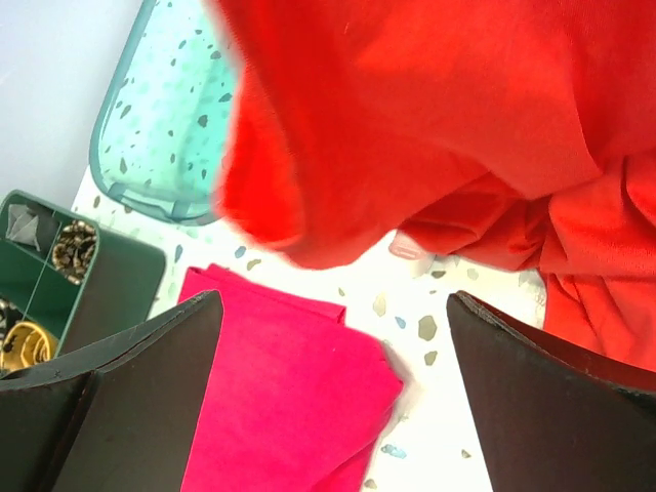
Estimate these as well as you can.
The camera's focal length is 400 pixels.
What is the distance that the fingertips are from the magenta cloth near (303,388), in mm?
I estimate 186 millimetres.

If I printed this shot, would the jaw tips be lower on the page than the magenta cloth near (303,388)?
No.

